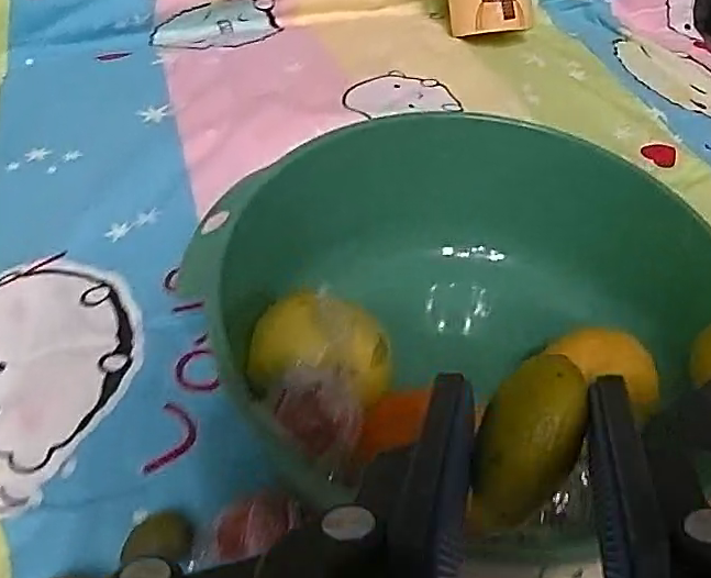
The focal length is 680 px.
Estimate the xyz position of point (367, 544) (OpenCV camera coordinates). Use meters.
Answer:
(0.000, 0.032, 0.082)

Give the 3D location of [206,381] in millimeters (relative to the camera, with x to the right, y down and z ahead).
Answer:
(-65, 39, 281)

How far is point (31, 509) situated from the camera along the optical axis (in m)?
0.23

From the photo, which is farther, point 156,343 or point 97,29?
point 97,29

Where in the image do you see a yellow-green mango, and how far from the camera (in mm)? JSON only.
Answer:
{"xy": [531, 438], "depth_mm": 112}

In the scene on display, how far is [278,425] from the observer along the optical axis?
19.0 centimetres

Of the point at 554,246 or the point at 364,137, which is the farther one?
the point at 554,246

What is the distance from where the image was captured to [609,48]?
0.57 meters

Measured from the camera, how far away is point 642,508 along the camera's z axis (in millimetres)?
80

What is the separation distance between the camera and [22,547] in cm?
21.9

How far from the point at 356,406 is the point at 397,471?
0.12 metres

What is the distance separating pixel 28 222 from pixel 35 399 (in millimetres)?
110

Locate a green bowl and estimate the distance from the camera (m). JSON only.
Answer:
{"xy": [426, 191], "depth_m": 0.317}

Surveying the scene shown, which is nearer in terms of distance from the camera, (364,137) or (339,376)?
(339,376)

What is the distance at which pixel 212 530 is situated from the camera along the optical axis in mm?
237

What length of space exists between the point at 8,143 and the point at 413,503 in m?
0.38

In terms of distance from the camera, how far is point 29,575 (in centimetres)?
21.3

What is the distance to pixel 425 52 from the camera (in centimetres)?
49.6

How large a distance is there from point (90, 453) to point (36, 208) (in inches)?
5.96
